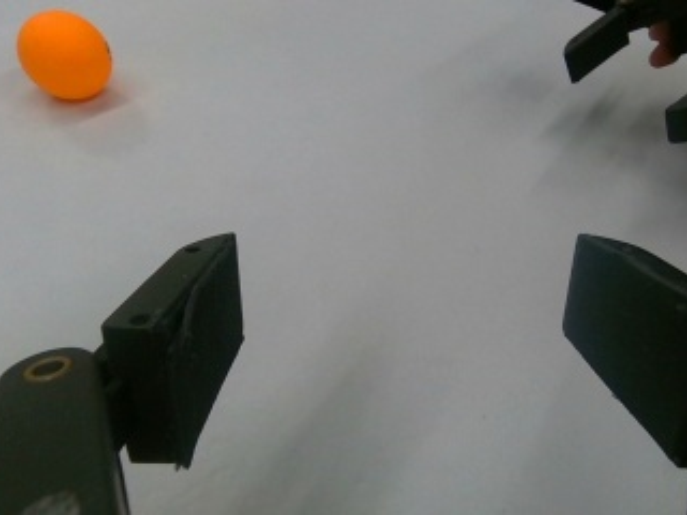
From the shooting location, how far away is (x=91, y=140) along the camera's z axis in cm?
22.6

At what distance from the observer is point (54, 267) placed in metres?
0.178

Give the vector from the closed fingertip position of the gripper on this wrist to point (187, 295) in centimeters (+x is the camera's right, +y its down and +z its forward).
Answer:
(-3.9, 0.4, -3.3)

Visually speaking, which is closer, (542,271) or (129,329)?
(129,329)

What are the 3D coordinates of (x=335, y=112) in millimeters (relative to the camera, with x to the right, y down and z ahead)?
(-4, -84, 271)

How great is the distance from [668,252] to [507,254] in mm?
91

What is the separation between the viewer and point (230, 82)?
0.275 meters

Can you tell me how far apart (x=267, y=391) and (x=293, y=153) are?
12.9cm

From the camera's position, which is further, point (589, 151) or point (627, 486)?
point (589, 151)

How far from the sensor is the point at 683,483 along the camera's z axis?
15.5 cm

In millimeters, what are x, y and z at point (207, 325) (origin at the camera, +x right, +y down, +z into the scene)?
(-24, 12, 84)

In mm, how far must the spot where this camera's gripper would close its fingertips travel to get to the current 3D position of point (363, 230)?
101

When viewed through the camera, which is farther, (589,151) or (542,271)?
(589,151)

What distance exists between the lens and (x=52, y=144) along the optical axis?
0.220 m

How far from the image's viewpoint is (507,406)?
16.5cm

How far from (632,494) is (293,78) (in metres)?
0.266

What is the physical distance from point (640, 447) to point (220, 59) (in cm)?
29.4

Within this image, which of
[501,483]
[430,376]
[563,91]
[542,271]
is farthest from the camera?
[563,91]

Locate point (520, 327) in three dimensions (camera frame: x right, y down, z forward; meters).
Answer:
(0.072, 0.029, 0.188)

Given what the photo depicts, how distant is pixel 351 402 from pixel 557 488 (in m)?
0.072

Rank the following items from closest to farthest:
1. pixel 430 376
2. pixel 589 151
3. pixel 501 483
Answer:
pixel 501 483 → pixel 430 376 → pixel 589 151

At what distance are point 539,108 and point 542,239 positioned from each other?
12.9 centimetres

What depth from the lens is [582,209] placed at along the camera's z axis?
24.5 cm

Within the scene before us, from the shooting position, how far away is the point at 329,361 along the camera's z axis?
0.167 meters

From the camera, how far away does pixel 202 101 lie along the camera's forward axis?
258 millimetres

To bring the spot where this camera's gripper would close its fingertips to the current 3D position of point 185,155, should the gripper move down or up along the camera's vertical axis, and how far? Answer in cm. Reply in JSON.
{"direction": "up", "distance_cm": 5.2}

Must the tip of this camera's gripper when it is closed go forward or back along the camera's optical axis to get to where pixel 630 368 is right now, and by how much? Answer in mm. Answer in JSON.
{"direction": "back", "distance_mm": 29}
